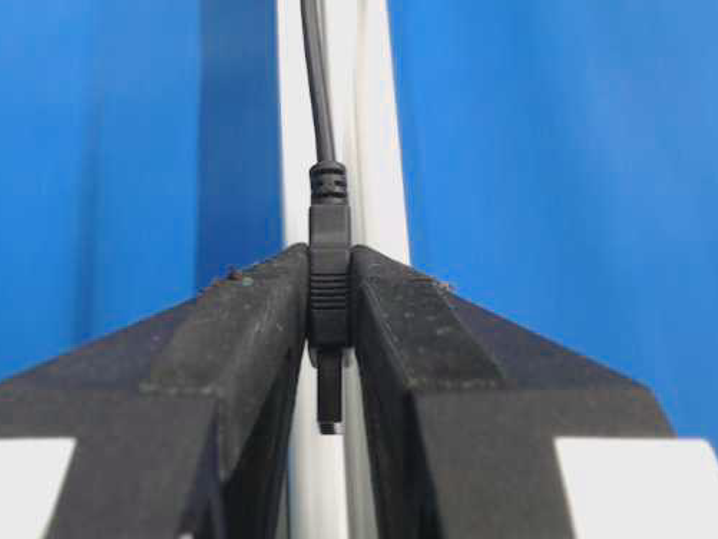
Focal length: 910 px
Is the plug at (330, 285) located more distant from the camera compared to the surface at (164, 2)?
No
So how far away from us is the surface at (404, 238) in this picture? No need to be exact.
Looks like 22 cm.
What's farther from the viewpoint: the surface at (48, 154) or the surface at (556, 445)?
My answer is the surface at (48, 154).
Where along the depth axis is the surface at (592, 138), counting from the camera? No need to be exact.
About 27 cm.
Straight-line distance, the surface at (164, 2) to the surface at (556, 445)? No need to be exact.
About 23 cm.
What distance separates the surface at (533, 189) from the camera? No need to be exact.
Roughly 26 cm from the viewpoint.
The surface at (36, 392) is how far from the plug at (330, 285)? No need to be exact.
Somewhere around 8 cm.
